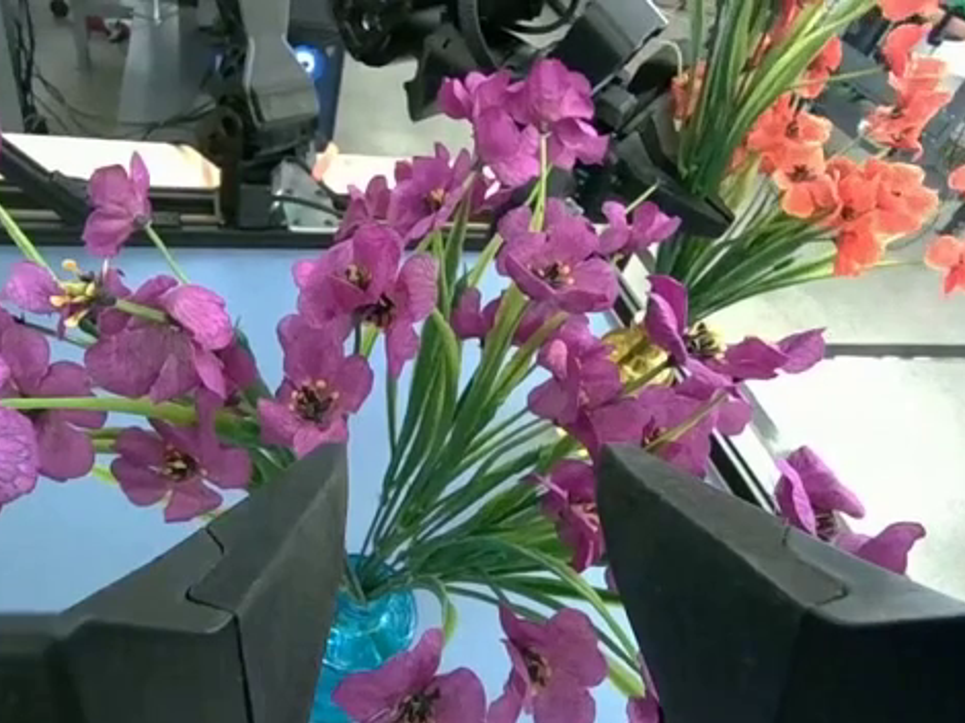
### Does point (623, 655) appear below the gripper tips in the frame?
Yes.

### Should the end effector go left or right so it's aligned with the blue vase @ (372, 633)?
Left.

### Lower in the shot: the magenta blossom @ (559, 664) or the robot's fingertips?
The magenta blossom @ (559, 664).

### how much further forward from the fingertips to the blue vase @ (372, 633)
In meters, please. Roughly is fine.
0.16 m.

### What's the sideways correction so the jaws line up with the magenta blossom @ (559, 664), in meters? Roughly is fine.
Right: 0.02 m.

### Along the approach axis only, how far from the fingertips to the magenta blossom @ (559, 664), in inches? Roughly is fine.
1 in.

